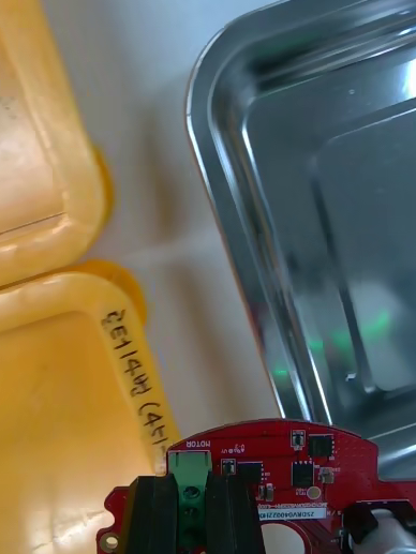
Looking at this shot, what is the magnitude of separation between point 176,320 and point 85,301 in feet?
0.262

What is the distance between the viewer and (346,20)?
181 millimetres

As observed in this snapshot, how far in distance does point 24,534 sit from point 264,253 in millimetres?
227

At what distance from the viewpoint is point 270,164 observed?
211 millimetres

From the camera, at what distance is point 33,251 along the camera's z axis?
151 millimetres

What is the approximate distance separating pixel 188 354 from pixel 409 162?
5.95 inches

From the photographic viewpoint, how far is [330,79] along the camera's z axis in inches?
8.05

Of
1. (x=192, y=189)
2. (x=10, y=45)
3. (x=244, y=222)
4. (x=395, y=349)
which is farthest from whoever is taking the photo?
(x=395, y=349)

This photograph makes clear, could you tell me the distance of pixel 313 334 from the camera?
231 mm

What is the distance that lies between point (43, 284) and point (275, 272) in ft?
0.381

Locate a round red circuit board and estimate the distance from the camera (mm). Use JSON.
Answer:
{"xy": [292, 518], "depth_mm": 116}

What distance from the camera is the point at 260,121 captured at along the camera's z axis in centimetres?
20.7

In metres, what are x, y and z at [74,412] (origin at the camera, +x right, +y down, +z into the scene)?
(-0.076, 0.077, 0.235)

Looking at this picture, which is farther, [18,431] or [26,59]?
[18,431]

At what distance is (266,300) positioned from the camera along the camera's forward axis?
198 millimetres

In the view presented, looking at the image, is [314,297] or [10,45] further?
[314,297]

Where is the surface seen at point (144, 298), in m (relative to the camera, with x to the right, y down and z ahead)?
(-0.034, 0.012, 0.225)

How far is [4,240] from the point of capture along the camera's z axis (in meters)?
0.154
